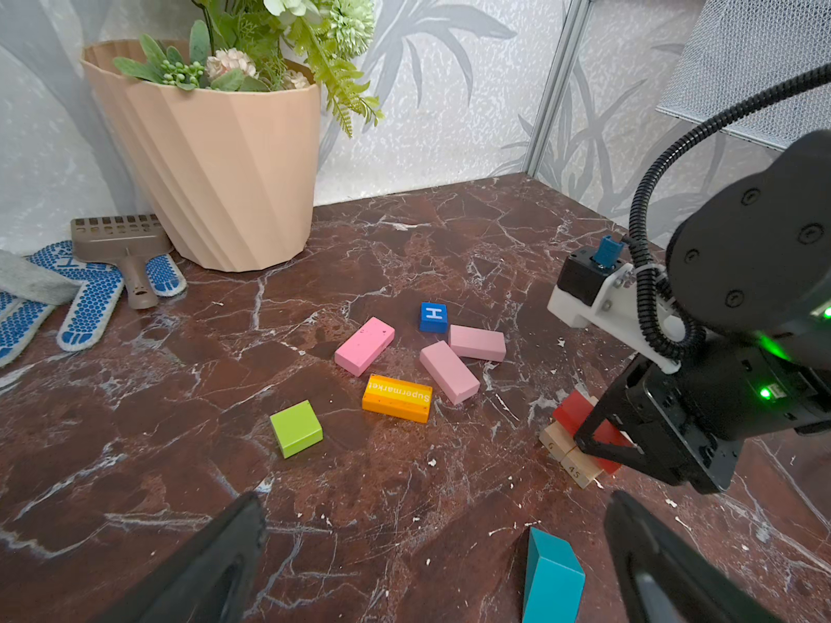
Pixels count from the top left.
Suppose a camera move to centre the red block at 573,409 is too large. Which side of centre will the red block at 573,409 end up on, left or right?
left
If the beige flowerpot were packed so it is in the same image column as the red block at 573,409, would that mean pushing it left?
no
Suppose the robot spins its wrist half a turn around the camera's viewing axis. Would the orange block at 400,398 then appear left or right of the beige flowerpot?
left
